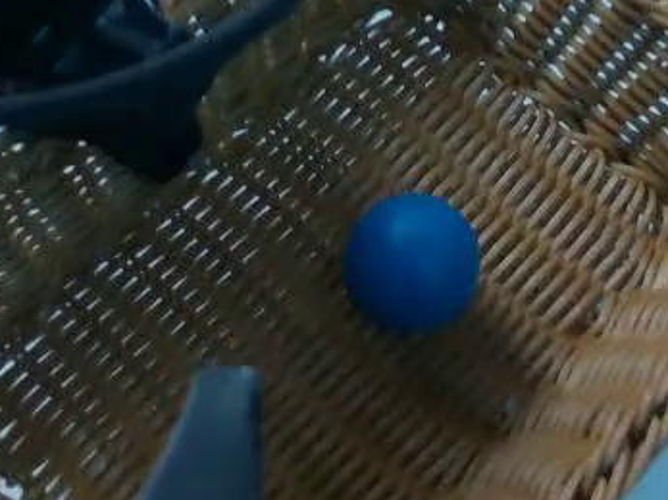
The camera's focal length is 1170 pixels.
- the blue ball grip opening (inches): 1.8
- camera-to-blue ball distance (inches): 16.0
